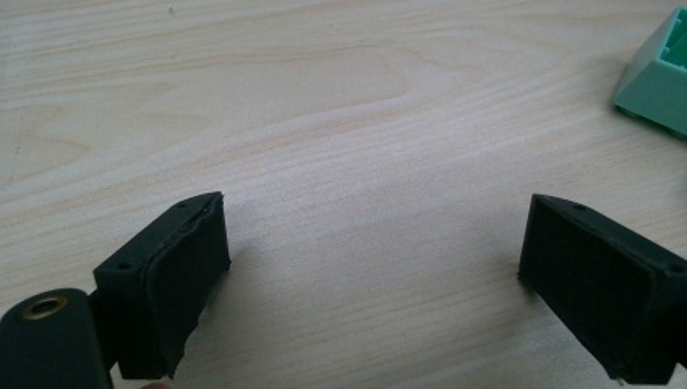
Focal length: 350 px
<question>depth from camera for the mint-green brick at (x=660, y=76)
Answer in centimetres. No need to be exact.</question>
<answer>11 cm</answer>
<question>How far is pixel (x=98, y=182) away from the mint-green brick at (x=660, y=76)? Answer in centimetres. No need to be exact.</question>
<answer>18 cm</answer>
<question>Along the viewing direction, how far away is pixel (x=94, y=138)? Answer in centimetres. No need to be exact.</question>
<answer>12 cm</answer>
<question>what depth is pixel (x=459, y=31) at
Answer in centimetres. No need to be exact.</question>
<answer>15 cm</answer>
